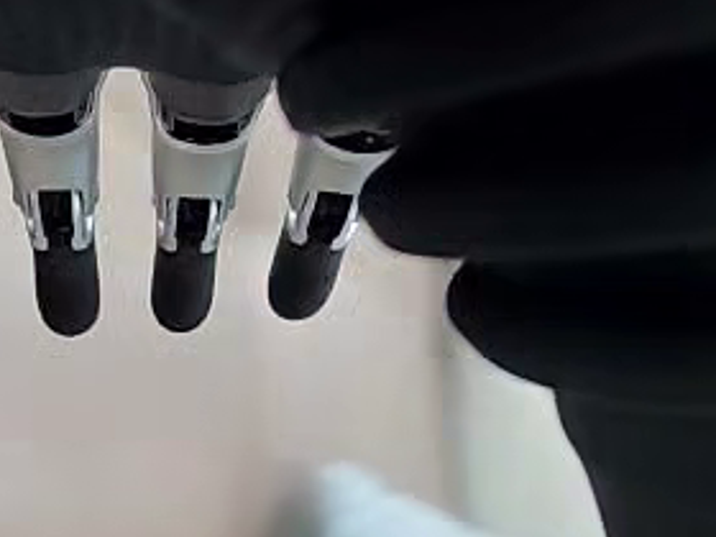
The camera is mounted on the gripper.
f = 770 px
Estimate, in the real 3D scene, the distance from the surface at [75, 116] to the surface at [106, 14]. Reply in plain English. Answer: Around 6.2 cm, point to point.
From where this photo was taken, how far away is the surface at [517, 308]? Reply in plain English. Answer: 7.3 cm.
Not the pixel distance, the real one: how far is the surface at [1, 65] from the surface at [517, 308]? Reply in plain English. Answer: About 6.0 cm.
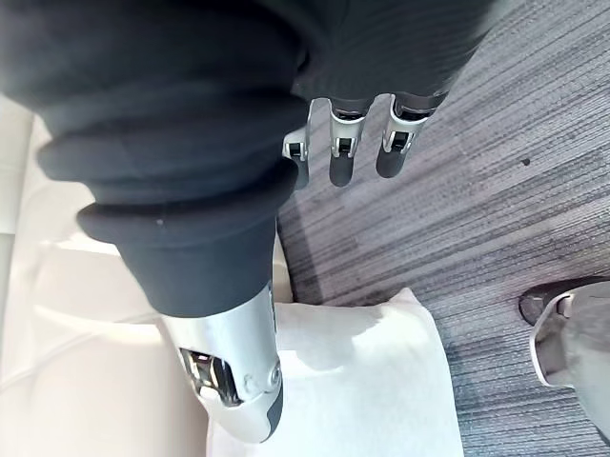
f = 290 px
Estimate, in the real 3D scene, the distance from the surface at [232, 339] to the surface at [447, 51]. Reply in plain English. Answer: Around 8.1 cm, point to point.
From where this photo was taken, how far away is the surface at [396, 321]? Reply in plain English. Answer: 44.6 cm.
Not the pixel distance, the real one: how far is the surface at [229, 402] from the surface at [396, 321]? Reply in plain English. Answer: About 41.6 cm.
